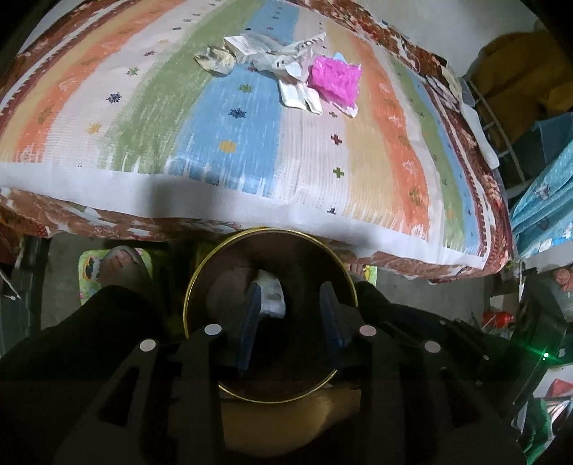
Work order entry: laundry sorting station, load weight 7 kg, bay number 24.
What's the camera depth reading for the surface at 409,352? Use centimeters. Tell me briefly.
I'd estimate 5.9 centimetres.

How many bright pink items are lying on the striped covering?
One bright pink item.

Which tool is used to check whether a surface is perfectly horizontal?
A spirit level.

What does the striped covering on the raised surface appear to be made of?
The striped covering appears to be made of fabric.

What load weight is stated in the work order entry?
The stated load weight is 7 kg.

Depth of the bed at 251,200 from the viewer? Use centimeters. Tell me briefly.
It's roughly 24.3 centimetres from the lens.

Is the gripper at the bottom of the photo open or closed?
It is open.

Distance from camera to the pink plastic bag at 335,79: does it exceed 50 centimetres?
no

